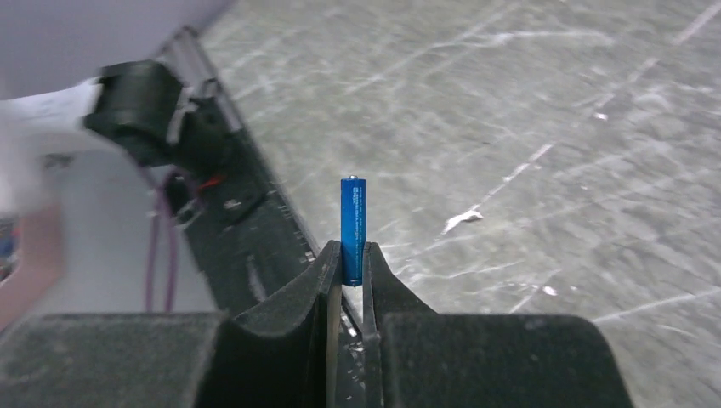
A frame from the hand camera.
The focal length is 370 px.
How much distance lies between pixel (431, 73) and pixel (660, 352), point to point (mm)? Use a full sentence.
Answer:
The straight-line distance between pixel (431, 73) and pixel (660, 352) is 289 millimeters.
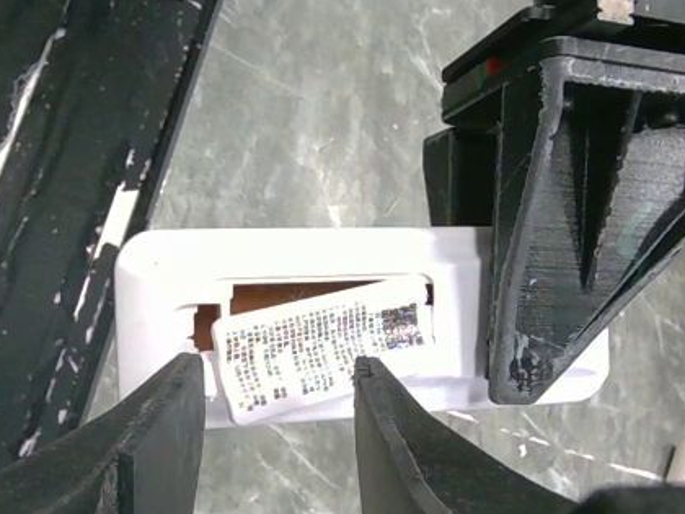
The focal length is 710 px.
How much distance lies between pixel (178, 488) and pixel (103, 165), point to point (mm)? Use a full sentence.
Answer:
The straight-line distance between pixel (178, 488) and pixel (103, 165) is 244 millimeters.
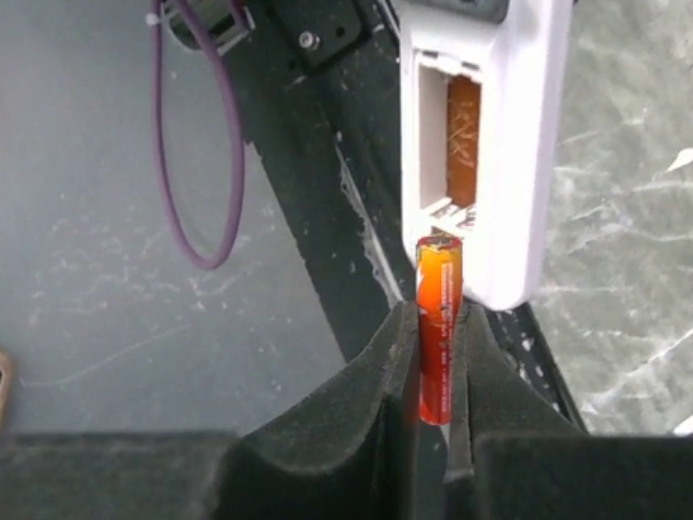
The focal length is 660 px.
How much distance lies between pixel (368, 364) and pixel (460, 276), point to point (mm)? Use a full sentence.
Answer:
The straight-line distance between pixel (368, 364) and pixel (460, 276) is 45 millimeters.
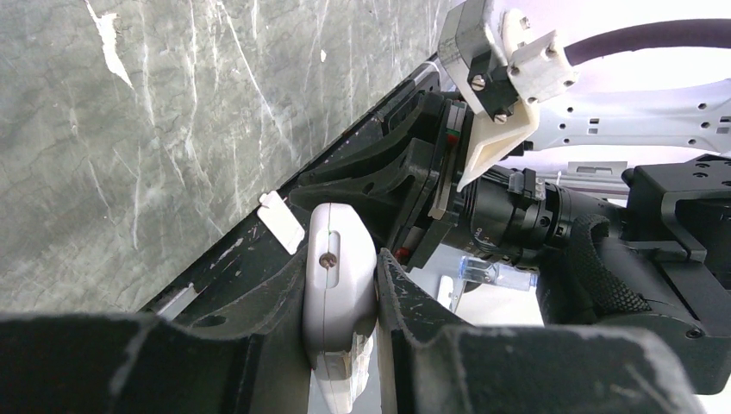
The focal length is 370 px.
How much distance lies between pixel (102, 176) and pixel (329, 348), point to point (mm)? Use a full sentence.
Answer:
The straight-line distance between pixel (102, 176) and pixel (329, 348) is 146 millimeters.
